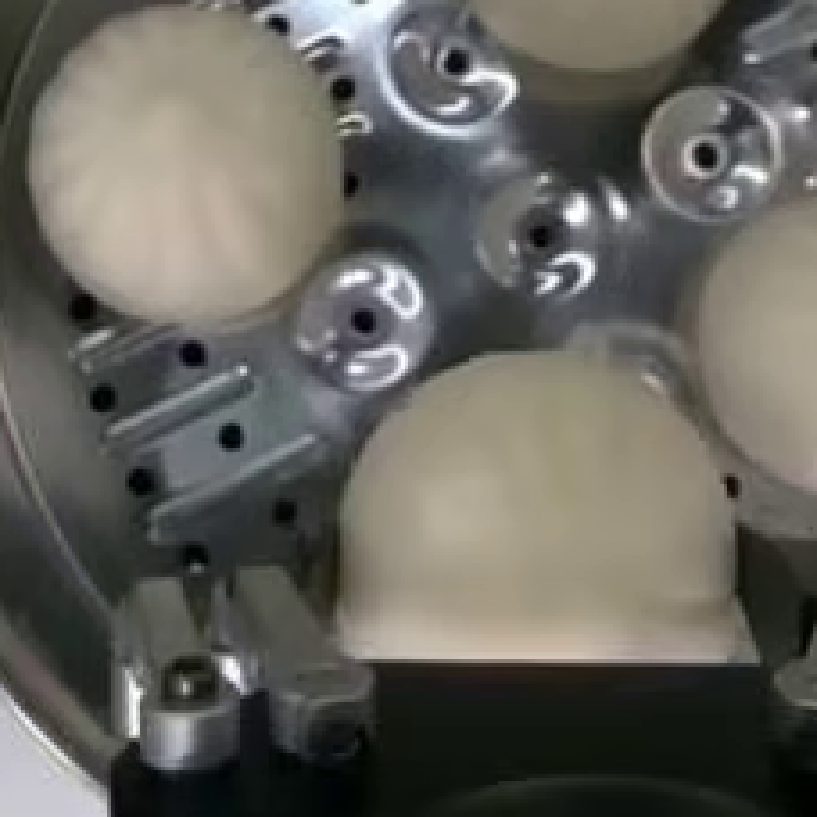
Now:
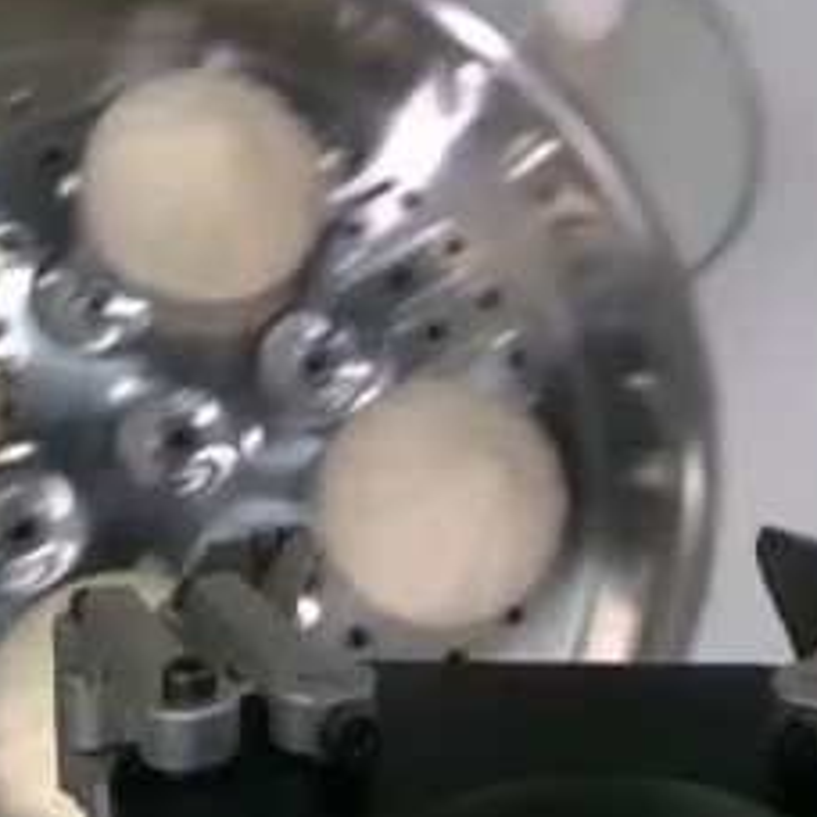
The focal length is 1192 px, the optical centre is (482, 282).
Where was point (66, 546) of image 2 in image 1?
[404, 349]
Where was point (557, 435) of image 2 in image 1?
out of view
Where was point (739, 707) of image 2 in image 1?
on the gripper
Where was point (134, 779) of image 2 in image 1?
on the gripper
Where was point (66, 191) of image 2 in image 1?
out of view
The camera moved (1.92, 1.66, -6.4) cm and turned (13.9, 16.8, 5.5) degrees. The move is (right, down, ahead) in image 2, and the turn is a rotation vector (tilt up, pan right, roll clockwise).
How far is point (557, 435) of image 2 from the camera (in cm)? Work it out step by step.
Same point in image 1: out of view, so can't triangulate
Estimated depth ≈ 38.5 cm
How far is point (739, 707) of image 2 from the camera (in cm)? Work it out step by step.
Same point in image 1: it moves with the camera, so can't triangulate
Estimated depth ≈ 15.9 cm
